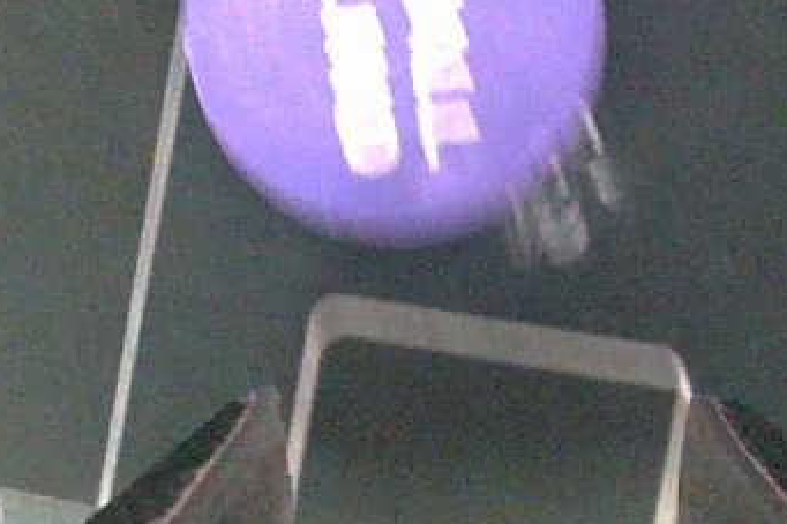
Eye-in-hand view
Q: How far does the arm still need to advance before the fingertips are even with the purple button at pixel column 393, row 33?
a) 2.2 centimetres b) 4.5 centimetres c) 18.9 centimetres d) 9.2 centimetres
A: a
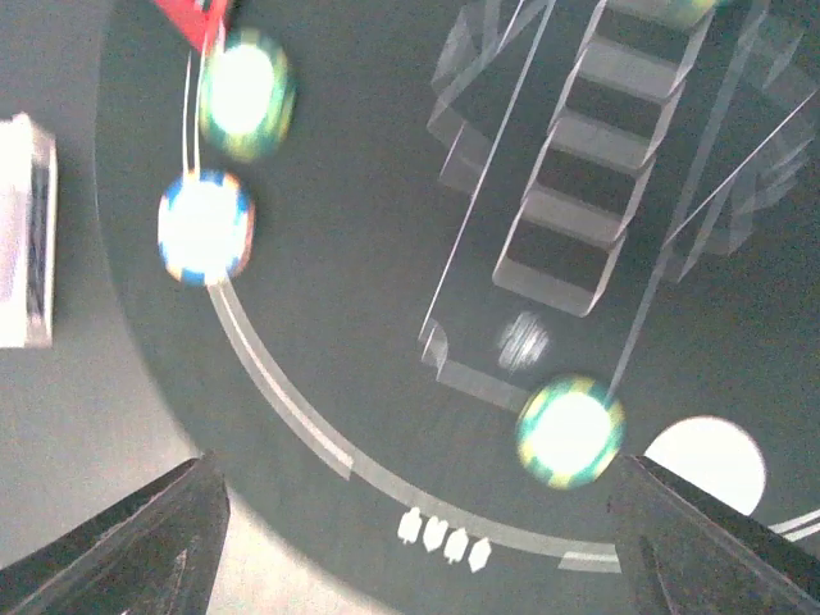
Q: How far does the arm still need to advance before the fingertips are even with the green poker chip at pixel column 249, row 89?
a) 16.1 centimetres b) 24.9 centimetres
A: a
